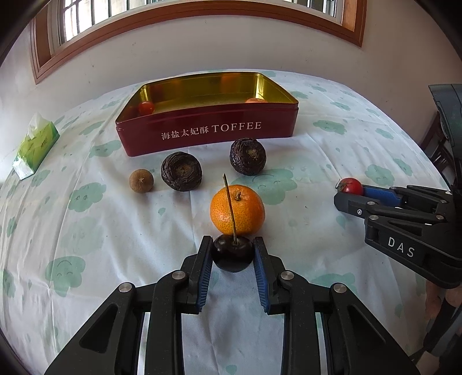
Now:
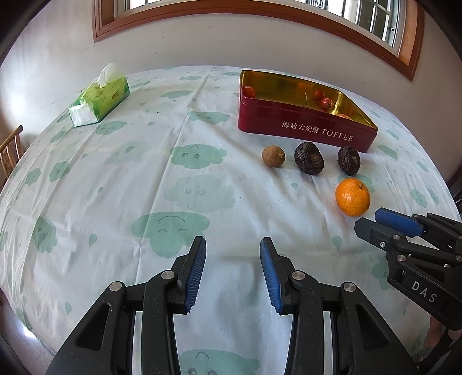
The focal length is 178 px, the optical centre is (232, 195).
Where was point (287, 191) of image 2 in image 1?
[150, 221]
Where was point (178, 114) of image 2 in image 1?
[83, 153]
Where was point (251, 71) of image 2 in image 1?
[155, 83]
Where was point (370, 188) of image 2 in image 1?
[287, 185]
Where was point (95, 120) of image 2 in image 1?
[32, 172]
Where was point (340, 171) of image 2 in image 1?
[236, 174]
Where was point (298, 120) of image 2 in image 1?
[176, 126]
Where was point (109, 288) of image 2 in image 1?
on the gripper
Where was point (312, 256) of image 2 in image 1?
hidden
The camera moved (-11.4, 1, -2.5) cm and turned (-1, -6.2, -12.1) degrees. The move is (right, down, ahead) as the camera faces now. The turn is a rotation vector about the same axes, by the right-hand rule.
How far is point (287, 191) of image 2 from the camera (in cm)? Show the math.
In image 1: (150, 221)
Lens distortion: too large to triangulate
Depth by eye ≈ 17.6 cm
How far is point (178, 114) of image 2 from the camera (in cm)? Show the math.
In image 1: (83, 153)
Lens distortion: too large to triangulate
Depth by eye ≈ 26.0 cm
